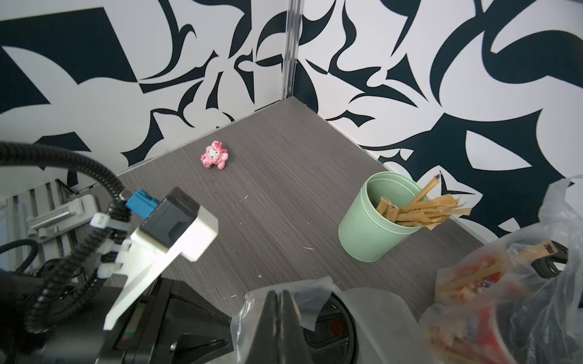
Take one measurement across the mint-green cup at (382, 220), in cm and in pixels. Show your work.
Actual span: about 17.7 cm
Edges: (359, 260), (408, 178)
Span in pixels = sqrt((408 - 359)^2 + (260 - 178)^2) = 96 px
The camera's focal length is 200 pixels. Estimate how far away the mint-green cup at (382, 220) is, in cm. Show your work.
Distance from the camera = focal length * actual span / span in pixels = 200 * 17.7 / 96 = 36.9 cm
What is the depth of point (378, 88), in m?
0.54
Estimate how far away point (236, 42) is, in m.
0.57
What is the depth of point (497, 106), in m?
0.39
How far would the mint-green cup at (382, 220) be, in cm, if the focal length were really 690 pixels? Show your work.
Distance from the camera = focal length * actual span / span in pixels = 690 * 17.7 / 96 = 127.2 cm
